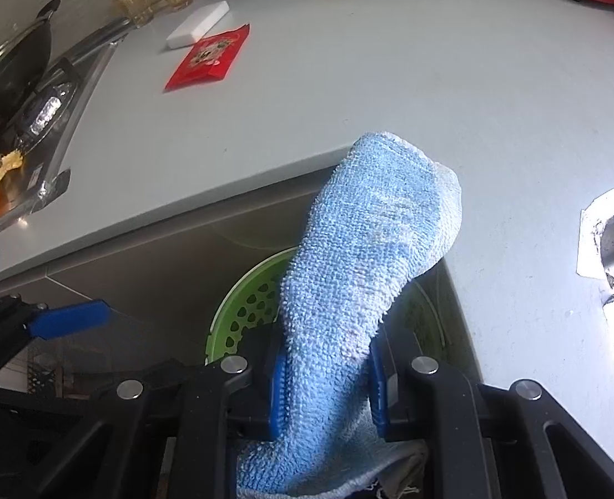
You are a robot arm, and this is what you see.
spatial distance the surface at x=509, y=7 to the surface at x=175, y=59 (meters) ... 0.46
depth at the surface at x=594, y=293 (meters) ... 0.16
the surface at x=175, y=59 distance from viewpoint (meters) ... 0.41
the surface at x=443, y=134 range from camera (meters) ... 0.24
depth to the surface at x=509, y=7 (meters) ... 0.29
